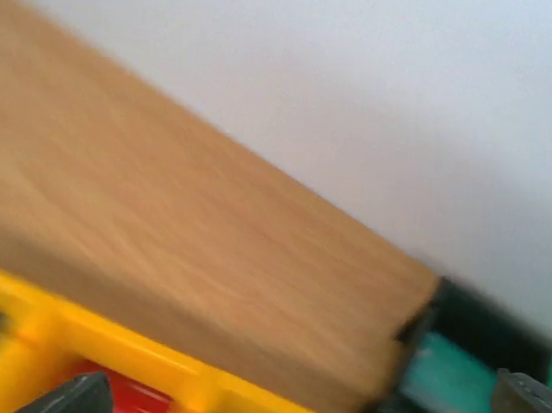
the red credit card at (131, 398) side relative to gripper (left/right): Left.
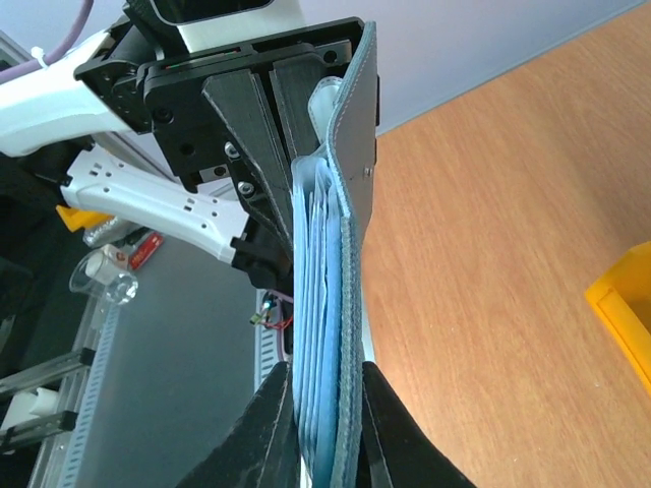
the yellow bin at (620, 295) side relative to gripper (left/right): Right.
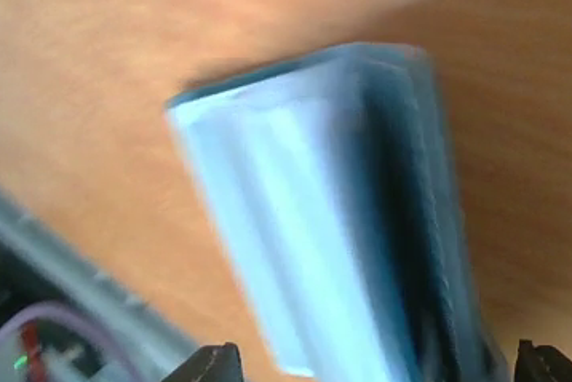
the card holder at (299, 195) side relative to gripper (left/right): Left.
